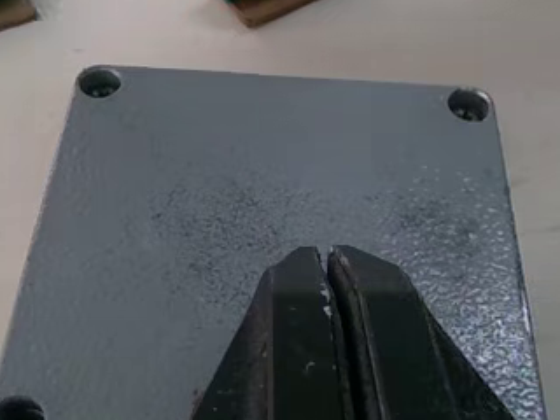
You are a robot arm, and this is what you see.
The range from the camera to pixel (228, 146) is 118 mm.
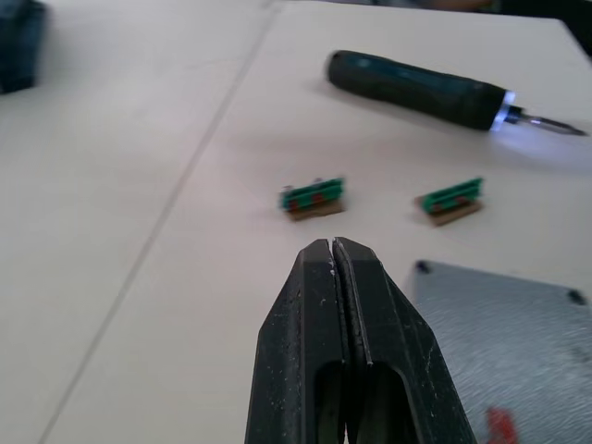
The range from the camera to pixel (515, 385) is 133 mm.
